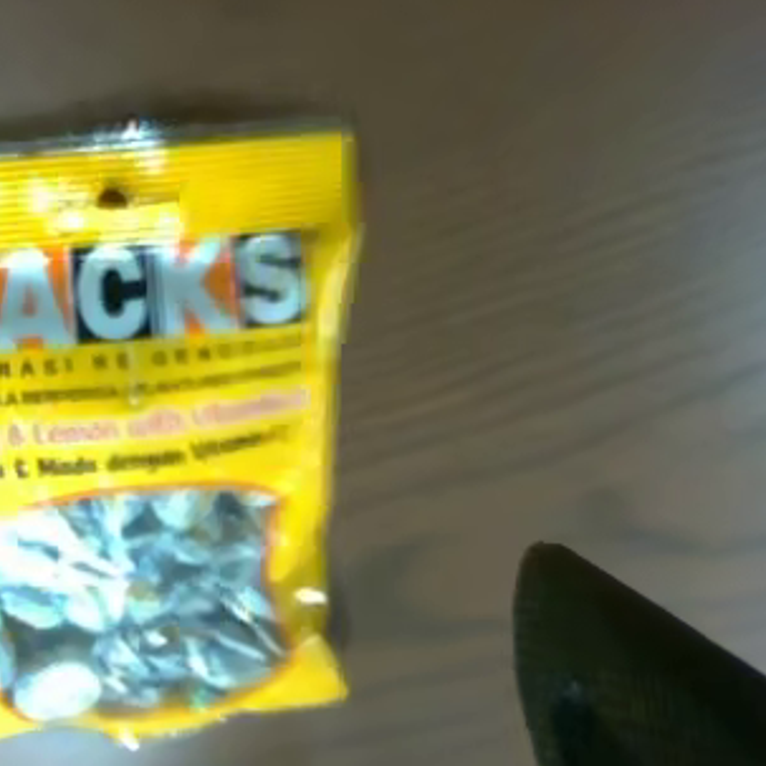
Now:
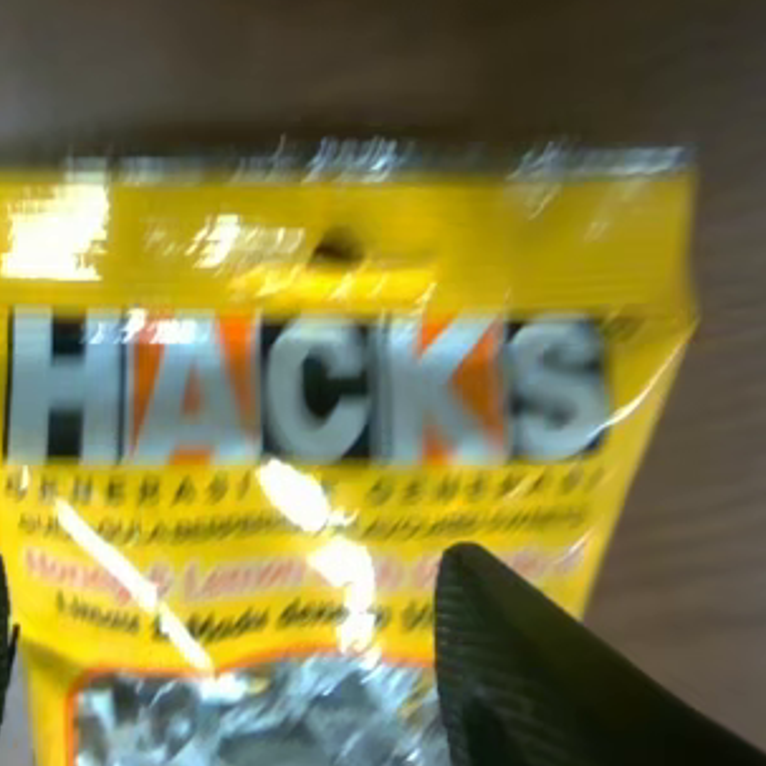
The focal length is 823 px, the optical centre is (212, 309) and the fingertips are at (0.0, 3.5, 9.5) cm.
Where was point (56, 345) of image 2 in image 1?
out of view
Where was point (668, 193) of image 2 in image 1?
[330, 144]
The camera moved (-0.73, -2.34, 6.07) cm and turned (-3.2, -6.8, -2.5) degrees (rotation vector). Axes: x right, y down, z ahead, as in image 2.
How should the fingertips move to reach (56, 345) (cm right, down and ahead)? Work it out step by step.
Same point in image 1: out of view, so can't triangulate
Depth ≈ 10.3 cm
Right of the camera = (x − centre x) × depth ÷ focal length = (56 − 212) × 10.3 ÷ 823 = -2.0 cm
Down from the camera = (y − centre y) × depth ÷ focal length = (345 − 309) × 10.3 ÷ 823 = 0.5 cm
Offset = (right, down, depth) − fingertips = (-2.0, 0.5, 10.3) − (0.0, 3.5, 9.5) = (-2.0, -3.0, 0.8) cm
Would the fingertips close on that exact spot? no
